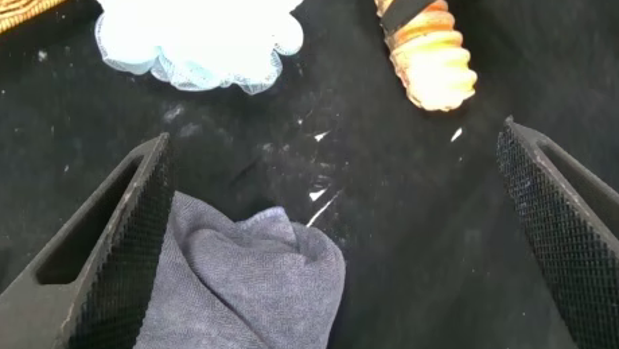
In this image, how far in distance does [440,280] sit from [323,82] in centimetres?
17.5

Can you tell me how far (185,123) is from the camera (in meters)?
0.291

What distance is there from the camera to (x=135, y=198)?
88mm

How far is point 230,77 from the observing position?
0.278 metres

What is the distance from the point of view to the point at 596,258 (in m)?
0.084

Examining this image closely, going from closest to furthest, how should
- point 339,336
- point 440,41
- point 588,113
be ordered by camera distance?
point 339,336 → point 440,41 → point 588,113

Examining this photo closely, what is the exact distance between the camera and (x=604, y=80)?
1.584 feet

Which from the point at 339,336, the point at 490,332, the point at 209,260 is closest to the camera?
the point at 209,260

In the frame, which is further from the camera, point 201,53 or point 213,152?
point 213,152

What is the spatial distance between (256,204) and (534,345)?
24.2 centimetres

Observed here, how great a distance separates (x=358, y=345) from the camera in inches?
11.21

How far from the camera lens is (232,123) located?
303mm

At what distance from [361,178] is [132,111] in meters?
0.168

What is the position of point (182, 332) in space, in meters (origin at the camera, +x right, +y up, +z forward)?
(-0.063, -0.078, 0.217)

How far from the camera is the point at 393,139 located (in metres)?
0.351

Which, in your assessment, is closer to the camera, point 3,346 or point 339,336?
point 3,346

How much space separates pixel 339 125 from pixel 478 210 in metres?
0.135

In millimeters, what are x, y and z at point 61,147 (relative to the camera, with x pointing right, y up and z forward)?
(-150, 16, 257)

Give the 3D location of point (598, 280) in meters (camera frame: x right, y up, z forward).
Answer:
(0.055, -0.020, 0.084)

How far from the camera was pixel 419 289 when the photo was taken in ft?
1.039

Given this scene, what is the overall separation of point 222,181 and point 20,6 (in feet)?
0.546

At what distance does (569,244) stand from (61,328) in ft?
0.312

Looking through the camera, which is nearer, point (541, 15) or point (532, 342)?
point (532, 342)
